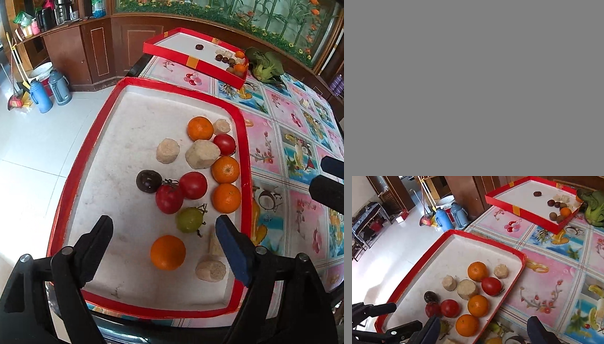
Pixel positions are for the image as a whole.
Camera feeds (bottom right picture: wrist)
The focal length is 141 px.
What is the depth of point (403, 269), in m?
1.60
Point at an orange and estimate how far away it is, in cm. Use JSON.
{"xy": [478, 271], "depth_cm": 24.5}
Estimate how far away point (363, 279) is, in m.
1.88
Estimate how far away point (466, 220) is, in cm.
160.1
